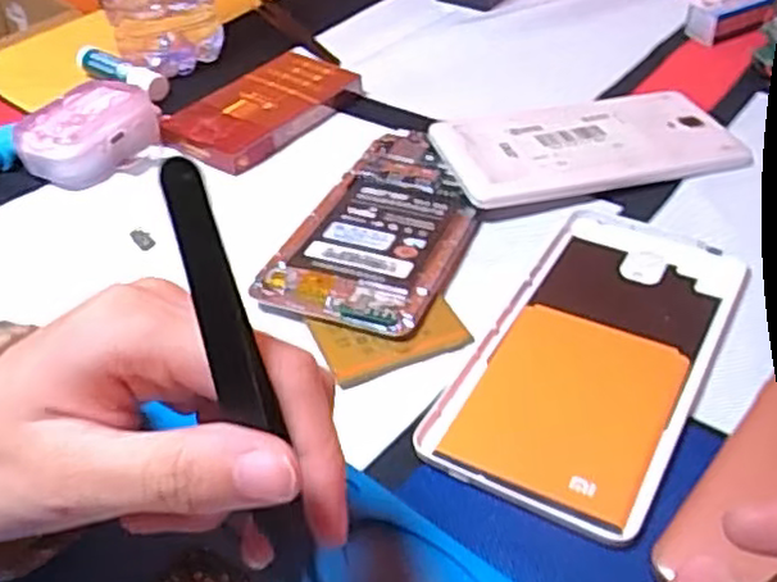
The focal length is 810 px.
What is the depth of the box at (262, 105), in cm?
44.0
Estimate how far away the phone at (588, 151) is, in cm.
39.6
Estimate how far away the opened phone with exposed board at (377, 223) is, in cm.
35.9
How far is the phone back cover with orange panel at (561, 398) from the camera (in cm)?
30.2
